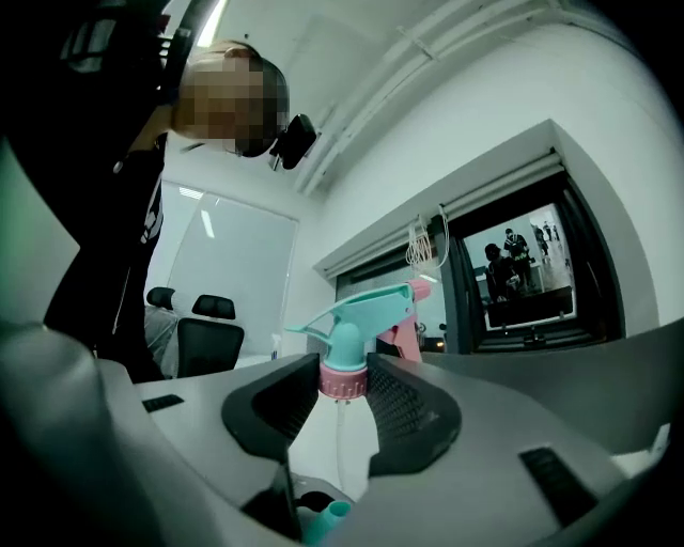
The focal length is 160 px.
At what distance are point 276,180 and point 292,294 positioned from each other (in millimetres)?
1545

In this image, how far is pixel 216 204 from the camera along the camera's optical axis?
1.46 m

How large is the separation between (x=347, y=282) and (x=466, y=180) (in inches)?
63.78

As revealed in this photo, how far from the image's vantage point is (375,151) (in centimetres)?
128.0

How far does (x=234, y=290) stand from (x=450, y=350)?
5.839ft

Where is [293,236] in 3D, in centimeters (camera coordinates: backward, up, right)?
(-188.4, 47.4, -59.8)

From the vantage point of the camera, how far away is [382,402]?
83 millimetres

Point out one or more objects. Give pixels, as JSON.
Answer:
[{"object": "dip tube", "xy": [339, 450]}]

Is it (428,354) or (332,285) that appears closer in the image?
(428,354)

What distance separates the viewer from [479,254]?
34.76 inches

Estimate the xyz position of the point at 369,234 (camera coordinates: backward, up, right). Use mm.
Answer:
(-1162, 304, 195)

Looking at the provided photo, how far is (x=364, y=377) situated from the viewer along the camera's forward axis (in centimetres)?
10.0

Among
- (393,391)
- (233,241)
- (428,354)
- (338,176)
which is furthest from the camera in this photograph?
(338,176)

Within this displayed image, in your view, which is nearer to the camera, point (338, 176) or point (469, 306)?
point (469, 306)

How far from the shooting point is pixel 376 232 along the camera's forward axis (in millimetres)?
1131

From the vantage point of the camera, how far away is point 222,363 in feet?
3.26

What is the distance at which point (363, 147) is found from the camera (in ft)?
5.01

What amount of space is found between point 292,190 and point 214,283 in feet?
4.95
